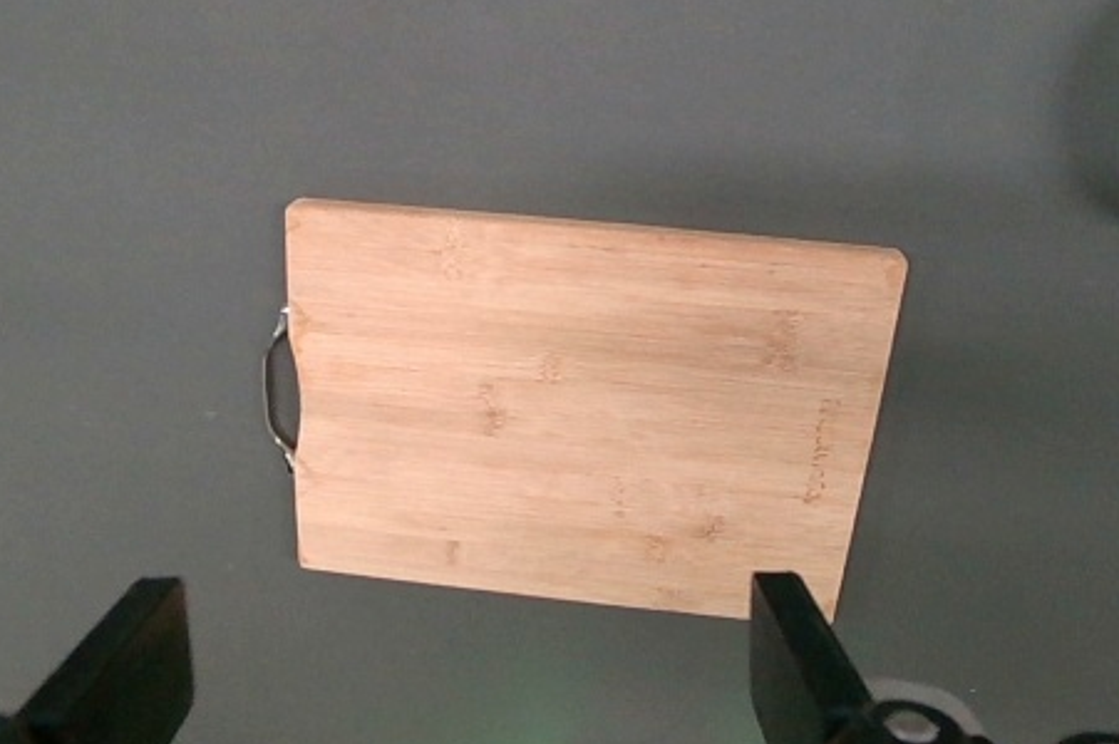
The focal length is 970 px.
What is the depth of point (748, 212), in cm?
50.8
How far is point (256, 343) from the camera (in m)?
0.562
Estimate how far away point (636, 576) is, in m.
0.579
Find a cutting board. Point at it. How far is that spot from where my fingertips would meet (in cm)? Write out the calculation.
Where the fingertips would meet: at (473, 636), depth: about 16.4 cm
Cutting board: at (589, 403), depth: about 54.0 cm
Ahead = object depth - fingertip depth = 54.0 - 16.4 = 37.6 cm
Right of the fingertips: about 4.2 cm
Down from the fingertips: about 1.0 cm
Distance = sqrt(ahead^2 + right^2 + down^2) = sqrt(37.6^2 + 4.2^2 + 1.0^2) = 37.8 cm
